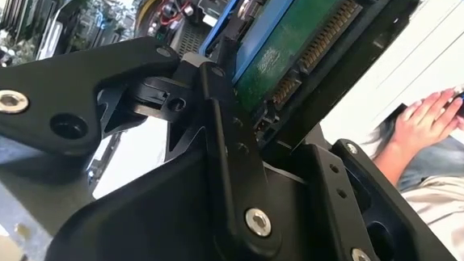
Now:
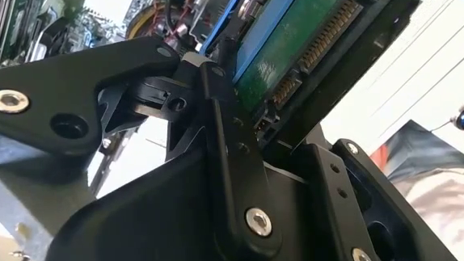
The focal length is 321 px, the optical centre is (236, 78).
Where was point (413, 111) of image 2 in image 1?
[405, 94]
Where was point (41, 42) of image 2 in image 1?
[58, 20]
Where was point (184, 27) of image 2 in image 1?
[190, 8]
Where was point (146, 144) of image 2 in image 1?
hidden
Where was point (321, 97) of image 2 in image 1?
on the gripper
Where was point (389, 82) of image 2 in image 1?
[383, 64]
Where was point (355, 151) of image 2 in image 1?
on the gripper
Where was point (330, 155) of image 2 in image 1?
on the gripper
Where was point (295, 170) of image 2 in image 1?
on the gripper
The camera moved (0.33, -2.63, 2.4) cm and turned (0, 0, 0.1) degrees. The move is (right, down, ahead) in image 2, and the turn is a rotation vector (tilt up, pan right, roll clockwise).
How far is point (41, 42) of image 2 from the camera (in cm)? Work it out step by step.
Same point in image 1: (58, 20)
Lens distortion: small
Corrected for the turn = (58, 20) rotated by (0, 0, -0.1) degrees = (58, 20)
Shift in y = 20 − 42 = -22 px
Pixels from centre = 20 − 78 = -58 px
Depth = (focal length × move down − pixels from centre × move ahead) / shift = (321 × (-2.63) − (-58) × 2.4) / (-22) = (-844.23 − (-139.2)) / (-22) = -705.03 / (-22) = 32.0 cm
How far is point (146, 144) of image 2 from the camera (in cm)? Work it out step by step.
Same point in image 1: hidden, so can't triangulate
Estimated depth ≈ 28.4 cm
